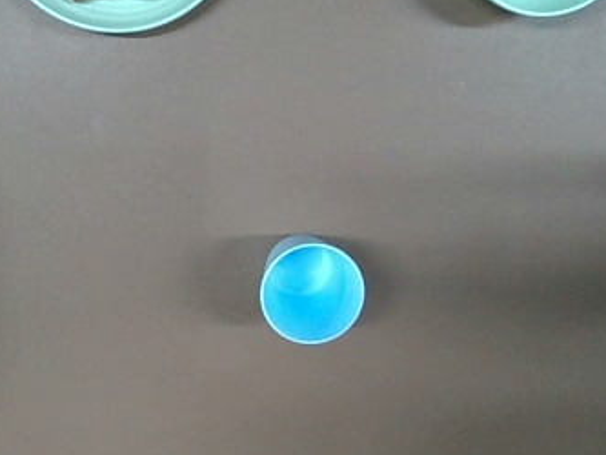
> Depth of the point at (335,46) from the viewer?
A) 57 cm B) 99 cm
A
> Now find how far the point at (497,151) is from the point at (568,170).
A) 6 cm B) 9 cm C) 14 cm D) 21 cm
A
> Distance from the point at (499,110) to the point at (581,170)?
A) 4 cm B) 9 cm
B
> Is the point at (499,110) more distant from the camera than 79 cm?
A) No B) Yes
A
